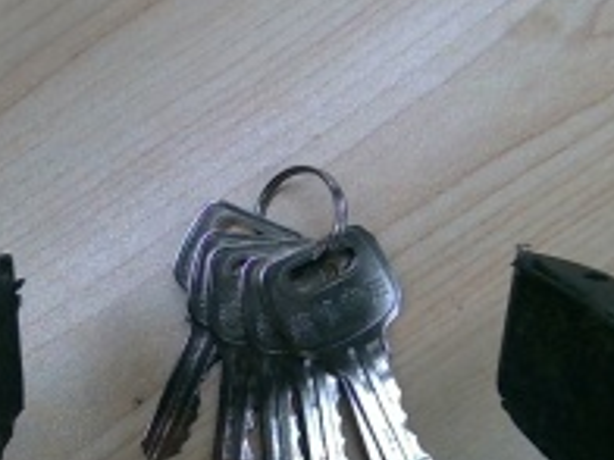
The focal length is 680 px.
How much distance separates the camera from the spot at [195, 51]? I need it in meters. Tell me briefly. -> Roughly 0.141 m.
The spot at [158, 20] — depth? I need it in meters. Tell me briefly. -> Roughly 0.141 m.
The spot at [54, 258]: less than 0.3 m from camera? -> yes
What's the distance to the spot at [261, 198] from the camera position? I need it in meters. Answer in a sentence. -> It's roughly 0.137 m from the lens.
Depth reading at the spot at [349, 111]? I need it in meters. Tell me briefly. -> Somewhere near 0.142 m.
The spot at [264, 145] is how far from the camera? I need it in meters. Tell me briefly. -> Maybe 0.139 m.
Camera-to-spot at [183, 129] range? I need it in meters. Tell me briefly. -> About 0.138 m.
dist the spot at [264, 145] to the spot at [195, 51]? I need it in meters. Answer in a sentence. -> I get 0.025 m.
